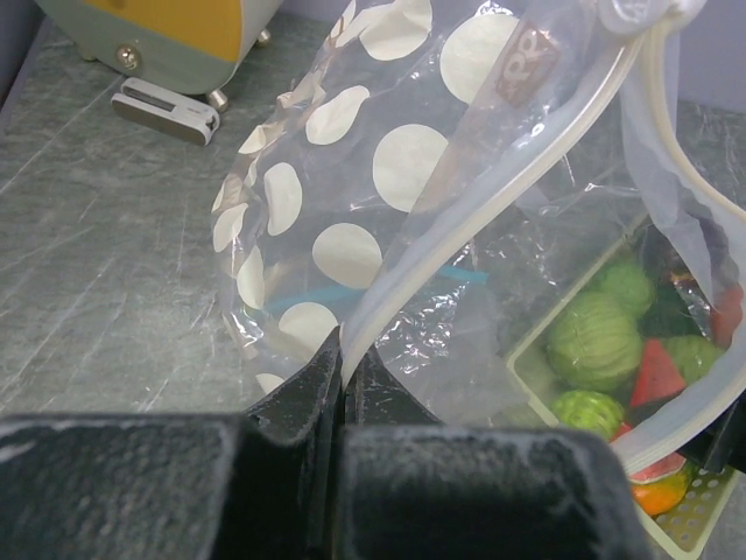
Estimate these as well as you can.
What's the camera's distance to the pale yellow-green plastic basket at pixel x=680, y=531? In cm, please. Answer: 37.5 cm.
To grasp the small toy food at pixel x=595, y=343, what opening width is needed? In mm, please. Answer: 79 mm.
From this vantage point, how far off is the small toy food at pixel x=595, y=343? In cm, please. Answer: 40.2 cm.
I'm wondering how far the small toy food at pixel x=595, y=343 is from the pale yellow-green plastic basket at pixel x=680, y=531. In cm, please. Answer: 16.6 cm.
